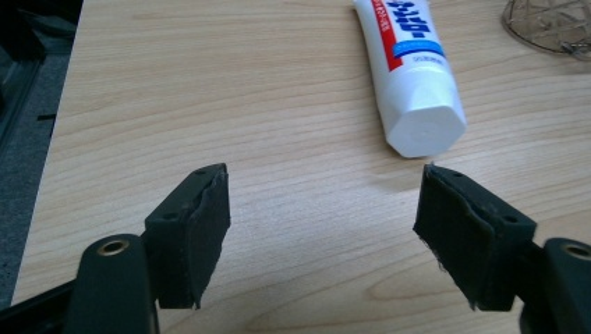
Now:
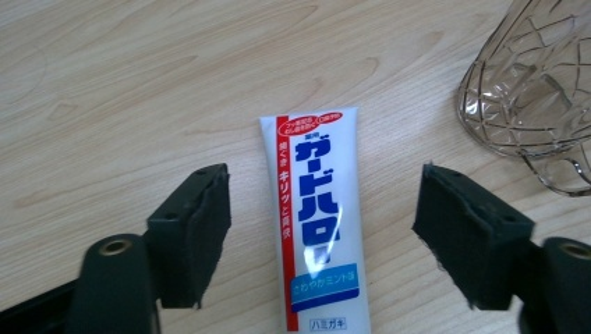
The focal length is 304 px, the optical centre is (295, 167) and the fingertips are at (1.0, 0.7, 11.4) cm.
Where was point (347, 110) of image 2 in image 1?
[421, 2]
